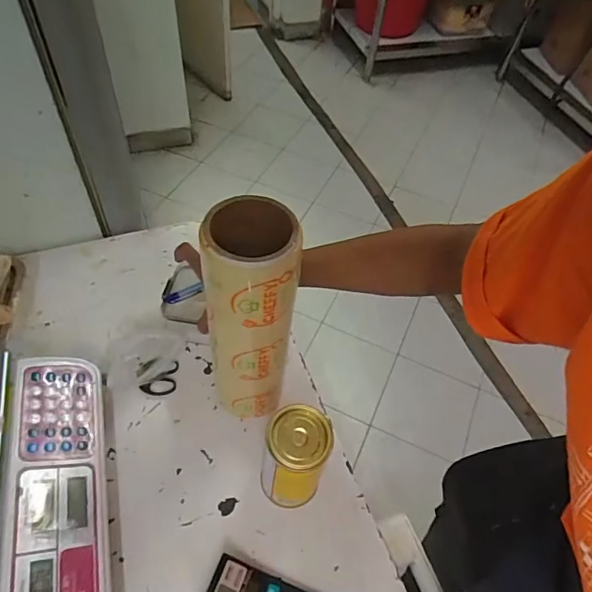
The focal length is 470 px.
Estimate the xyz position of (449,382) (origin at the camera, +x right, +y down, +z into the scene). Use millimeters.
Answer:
(554, 311, 1694)

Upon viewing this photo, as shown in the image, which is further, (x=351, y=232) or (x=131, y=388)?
(x=351, y=232)

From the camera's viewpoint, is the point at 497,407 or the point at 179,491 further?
the point at 497,407

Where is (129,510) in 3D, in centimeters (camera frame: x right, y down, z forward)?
(-19.9, 25.5, 55.6)

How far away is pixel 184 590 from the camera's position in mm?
510

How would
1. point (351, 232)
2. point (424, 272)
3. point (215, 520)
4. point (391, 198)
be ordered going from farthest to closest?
point (391, 198) > point (351, 232) > point (215, 520) > point (424, 272)

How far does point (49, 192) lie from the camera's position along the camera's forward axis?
0.742 metres

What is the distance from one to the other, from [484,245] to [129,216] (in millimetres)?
635

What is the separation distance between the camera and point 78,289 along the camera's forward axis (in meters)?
0.745

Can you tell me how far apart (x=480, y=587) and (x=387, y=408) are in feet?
4.158

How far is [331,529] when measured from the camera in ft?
1.854

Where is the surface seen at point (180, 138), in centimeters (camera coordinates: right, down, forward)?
(-52.9, -72.1, 214.7)

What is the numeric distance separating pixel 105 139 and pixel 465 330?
4.616 ft

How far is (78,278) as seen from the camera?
2.476ft

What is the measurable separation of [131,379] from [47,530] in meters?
0.210

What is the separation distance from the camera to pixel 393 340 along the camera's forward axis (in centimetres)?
171.1

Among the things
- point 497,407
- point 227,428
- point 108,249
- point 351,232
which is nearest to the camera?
point 227,428

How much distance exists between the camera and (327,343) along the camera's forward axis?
1672 mm

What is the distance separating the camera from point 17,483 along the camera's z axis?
1.585ft

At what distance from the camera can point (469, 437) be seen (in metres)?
1.636

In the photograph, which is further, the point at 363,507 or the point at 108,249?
the point at 108,249

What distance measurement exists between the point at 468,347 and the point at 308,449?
4.506 feet

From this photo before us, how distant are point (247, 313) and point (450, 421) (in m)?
1.412
